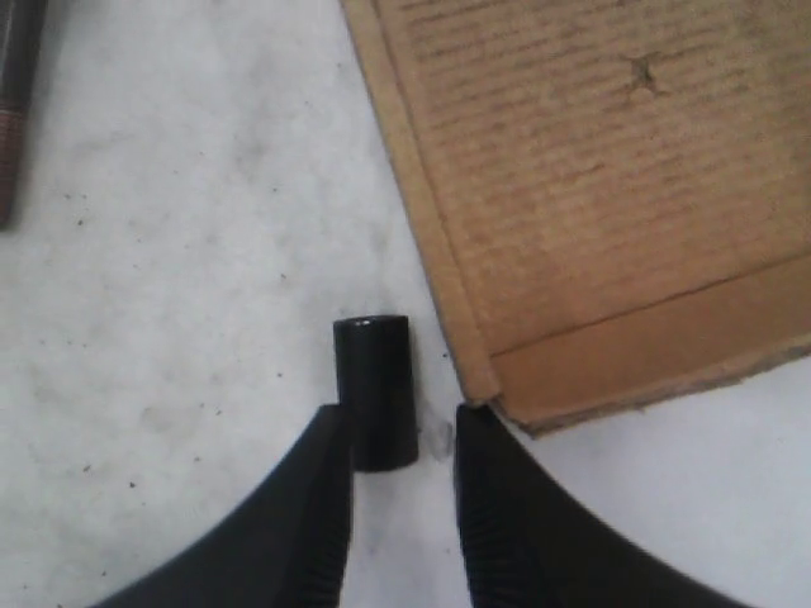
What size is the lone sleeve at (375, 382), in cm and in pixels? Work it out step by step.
Physical size ≈ 3.4 cm
Endpoints: (371, 316), (382, 471)
Size in pixels = √((382 − 371)² + (471 − 316)²) = 155 px
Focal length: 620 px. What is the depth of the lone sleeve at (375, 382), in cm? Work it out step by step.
Distance from the camera = focal length × physical size ÷ size in pixels = 620 × 3.4 ÷ 155 = 13.6 cm
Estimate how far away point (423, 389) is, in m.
0.152
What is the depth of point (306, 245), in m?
0.150
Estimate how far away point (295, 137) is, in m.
0.150
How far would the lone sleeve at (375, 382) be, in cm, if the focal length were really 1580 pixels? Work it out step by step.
Distance from the camera = focal length × physical size ÷ size in pixels = 1580 × 3.4 ÷ 155 = 34.7 cm
